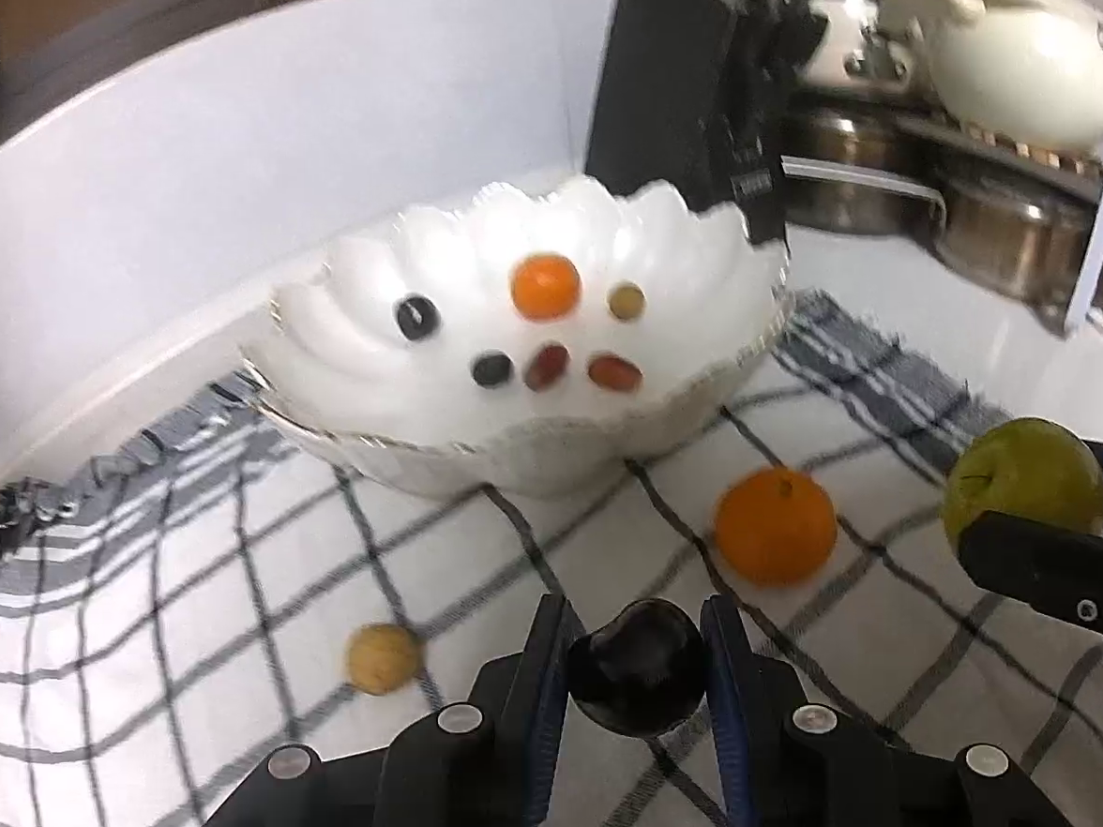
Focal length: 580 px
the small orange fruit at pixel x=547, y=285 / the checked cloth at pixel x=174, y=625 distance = 283 millimetres.
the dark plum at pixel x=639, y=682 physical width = 29 millimetres.
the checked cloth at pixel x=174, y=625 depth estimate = 203 millimetres.
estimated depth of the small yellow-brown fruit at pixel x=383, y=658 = 180 millimetres.
